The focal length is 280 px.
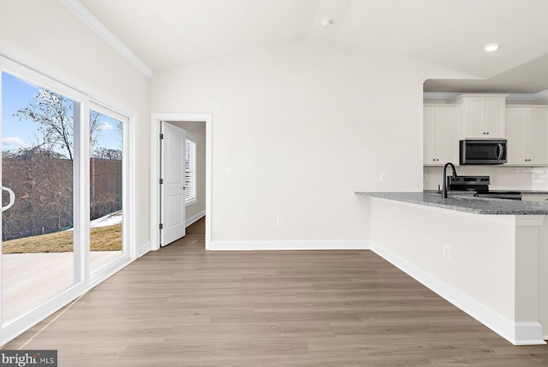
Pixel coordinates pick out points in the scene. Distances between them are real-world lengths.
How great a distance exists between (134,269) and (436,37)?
15.4 ft

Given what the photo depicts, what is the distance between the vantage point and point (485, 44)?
11.2 feet

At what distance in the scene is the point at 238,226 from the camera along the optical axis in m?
4.22

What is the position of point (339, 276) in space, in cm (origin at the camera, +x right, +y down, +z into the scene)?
(73, 103, 308)

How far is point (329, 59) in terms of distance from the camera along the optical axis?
13.8 feet

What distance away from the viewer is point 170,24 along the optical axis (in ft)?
10.2

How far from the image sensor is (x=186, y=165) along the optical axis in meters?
6.61

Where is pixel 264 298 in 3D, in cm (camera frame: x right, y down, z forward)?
(-8, 103, 251)

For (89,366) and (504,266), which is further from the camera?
(504,266)

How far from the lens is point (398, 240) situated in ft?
11.3

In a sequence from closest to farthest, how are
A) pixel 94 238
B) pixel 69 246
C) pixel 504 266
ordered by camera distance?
pixel 504 266 → pixel 69 246 → pixel 94 238

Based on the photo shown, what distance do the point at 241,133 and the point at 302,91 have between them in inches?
43.8

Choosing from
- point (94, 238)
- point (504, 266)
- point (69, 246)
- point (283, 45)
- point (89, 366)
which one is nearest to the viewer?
point (89, 366)

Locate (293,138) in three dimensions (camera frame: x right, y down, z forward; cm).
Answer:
(30, -68, 421)

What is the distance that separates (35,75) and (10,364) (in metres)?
1.93

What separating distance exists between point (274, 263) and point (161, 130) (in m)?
2.63

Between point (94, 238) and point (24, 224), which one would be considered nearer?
point (24, 224)

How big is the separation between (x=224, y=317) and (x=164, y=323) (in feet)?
1.44

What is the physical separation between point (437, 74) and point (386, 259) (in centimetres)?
288

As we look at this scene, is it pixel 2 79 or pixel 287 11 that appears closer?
pixel 2 79

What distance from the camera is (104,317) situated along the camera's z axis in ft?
7.15

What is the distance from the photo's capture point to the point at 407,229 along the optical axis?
3.22 m

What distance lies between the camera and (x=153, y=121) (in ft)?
13.7
